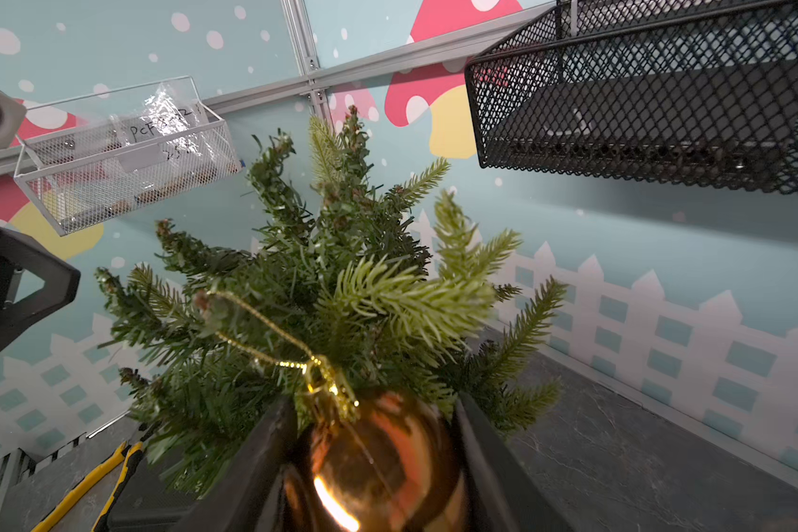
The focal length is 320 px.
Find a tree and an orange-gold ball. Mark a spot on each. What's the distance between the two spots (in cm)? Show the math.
Tree: at (335, 278), depth ≈ 11.0 cm
Orange-gold ball: at (379, 467), depth ≈ 6.8 cm
Gap across the image ≈ 3.6 cm
Depth gap = 11.0 − 6.8 = 4.2 cm
Straight-line distance = √(gap across the image² + depth gap²) = √(3.6² + 4.2²) = 5.5 cm
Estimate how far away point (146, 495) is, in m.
0.368
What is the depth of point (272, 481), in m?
0.065
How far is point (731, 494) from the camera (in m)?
0.313
